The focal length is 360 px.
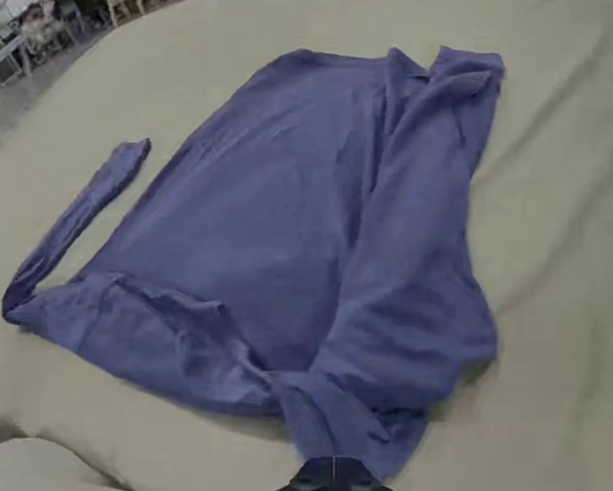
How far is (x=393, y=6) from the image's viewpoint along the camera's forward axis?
2.046ft

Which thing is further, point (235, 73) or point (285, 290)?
point (235, 73)

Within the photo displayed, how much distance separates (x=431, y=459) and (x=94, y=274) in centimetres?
37.0

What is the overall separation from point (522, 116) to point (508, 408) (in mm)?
311

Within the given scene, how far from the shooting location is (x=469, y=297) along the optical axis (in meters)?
0.24

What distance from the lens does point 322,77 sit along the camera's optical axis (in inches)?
18.64

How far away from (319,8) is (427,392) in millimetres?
782

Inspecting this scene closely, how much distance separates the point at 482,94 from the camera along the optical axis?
0.38 meters

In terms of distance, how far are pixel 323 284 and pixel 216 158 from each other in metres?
0.23

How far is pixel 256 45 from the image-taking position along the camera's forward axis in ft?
2.06

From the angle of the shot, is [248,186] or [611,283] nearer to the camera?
[611,283]

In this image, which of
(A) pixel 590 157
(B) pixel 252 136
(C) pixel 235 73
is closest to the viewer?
(A) pixel 590 157

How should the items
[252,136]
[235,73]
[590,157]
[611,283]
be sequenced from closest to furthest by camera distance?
[611,283] → [590,157] → [252,136] → [235,73]

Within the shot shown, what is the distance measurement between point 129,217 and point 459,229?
0.36 metres

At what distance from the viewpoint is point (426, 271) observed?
25.4 cm

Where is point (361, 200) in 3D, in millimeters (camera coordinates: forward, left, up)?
(318, -48, 41)

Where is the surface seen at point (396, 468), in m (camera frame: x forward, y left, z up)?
(0.189, -0.055, -0.135)

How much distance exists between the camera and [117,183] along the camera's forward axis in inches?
17.96

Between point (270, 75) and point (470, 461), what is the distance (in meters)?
0.53

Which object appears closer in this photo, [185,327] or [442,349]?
[442,349]

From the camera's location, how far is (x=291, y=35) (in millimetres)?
615

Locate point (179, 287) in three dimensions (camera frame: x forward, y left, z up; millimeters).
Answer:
(309, 112, -34)

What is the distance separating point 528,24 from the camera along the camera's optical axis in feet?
1.63
